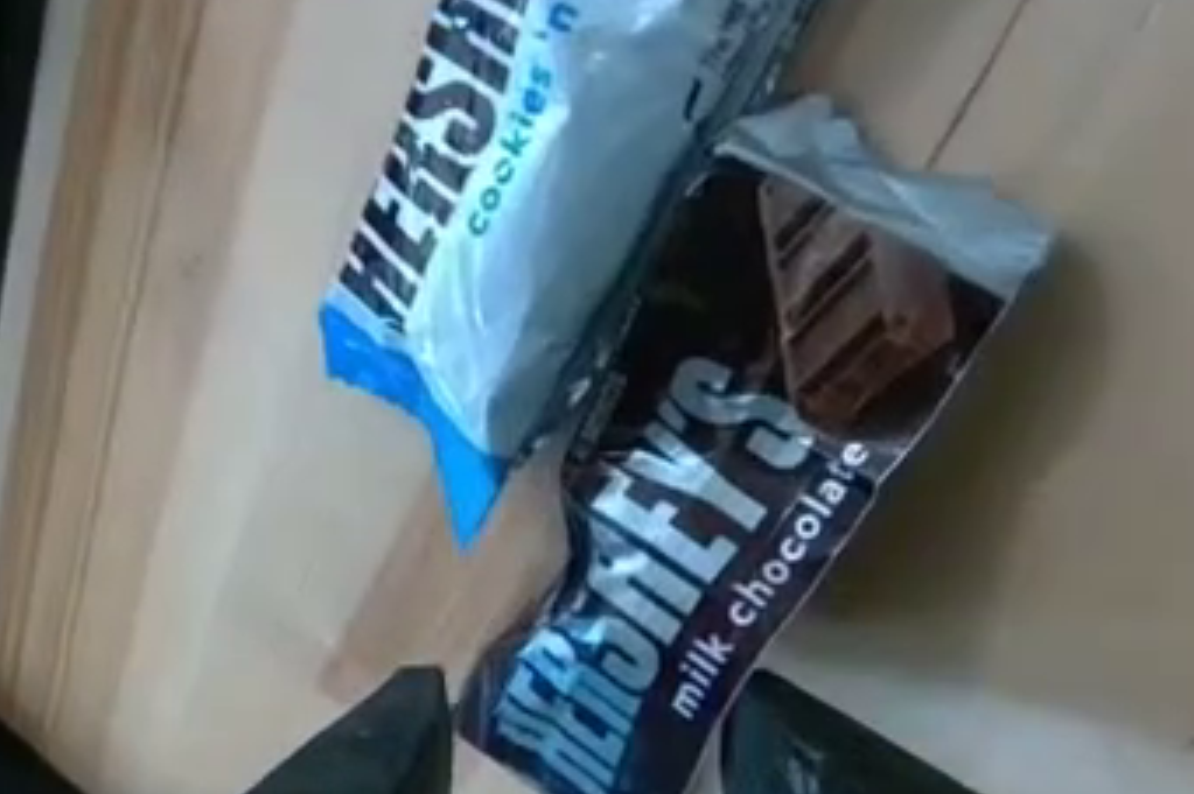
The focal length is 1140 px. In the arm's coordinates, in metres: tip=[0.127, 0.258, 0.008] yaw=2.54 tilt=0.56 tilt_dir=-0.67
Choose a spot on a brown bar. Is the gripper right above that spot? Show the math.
Brown bar: at (744, 522)
Spot straight below the gripper: (634, 697)
Gap right in the picture ≈ 0.009 m
Gap up in the picture ≈ 0.020 m
Picture right, in the arm's axes = (cos(yaw), sin(yaw)) = (cos(2.54), sin(2.54)) = (-0.824, 0.566)
Picture up, in the arm's axes = (-sin(yaw), cos(yaw)) = (-0.566, -0.824)
Move = gap right × picture right + gap up × picture up = 0.009 × (-0.824, 0.566) + 0.020 × (-0.566, -0.824) = (-0.019, -0.011) m
Target = tip + move = (0.127, 0.258) + (-0.019, -0.011) = (0.108, 0.247) m
Length of the move = √((-0.019)² + (-0.011)²) = 0.022 m
Lined up (within 0.02 m)? 0.022 ≥ 0.02, so no
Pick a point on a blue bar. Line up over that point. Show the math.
Blue bar: at (544, 141)
Spot straight below the gripper: (634, 697)
Gap right in the picture ≈ -0.009 m
Gap up in the picture ≈ 0.053 m
Picture right, in the arm's axes = (cos(yaw), sin(yaw)) = (cos(2.54), sin(2.54)) = (-0.824, 0.566)
Picture up, in the arm's axes = (-sin(yaw), cos(yaw)) = (-0.566, -0.824)
Move = gap right × picture right + gap up × picture up = -0.009 × (-0.824, 0.566) + 0.053 × (-0.566, -0.824) = (-0.023, -0.049) m
Target = tip + move = (0.127, 0.258) + (-0.023, -0.049) = (0.104, 0.209) m
Length of the move = √((-0.023)² + (-0.049)²) = 0.054 m
Lined up to begin with (within 0.02 m)? 0.054 ≥ 0.02, so no
